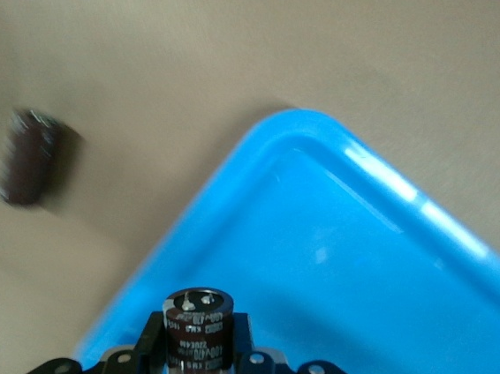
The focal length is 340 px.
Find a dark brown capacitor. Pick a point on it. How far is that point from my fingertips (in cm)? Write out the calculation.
Where the fingertips would meet: pixel (198, 343), depth ≈ 16.4 cm
Dark brown capacitor: pixel (35, 133), depth ≈ 21.3 cm
Forward = object depth − fingertip depth = 21.3 − 16.4 = 4.9 cm
Right of the fingertips ≈ -10.5 cm
Down from the fingertips ≈ -11.3 cm
Straight-line distance = √(forward² + right² + down²) = √(4.9² + (-10.5)² + (-11.3)²) = 16.2 cm
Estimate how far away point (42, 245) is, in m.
0.263
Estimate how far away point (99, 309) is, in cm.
27.2
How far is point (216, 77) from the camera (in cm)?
21.7
